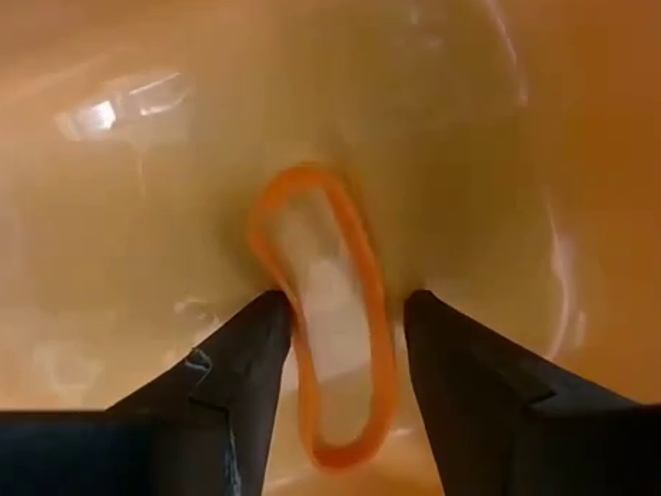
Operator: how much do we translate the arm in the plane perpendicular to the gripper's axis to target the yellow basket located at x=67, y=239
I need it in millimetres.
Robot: left: 59 millimetres, up: 22 millimetres
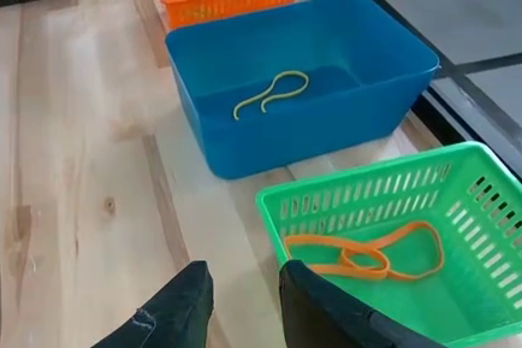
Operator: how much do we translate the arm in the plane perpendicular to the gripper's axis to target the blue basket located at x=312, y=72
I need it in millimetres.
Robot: right: 86 millimetres, up: 49 millimetres
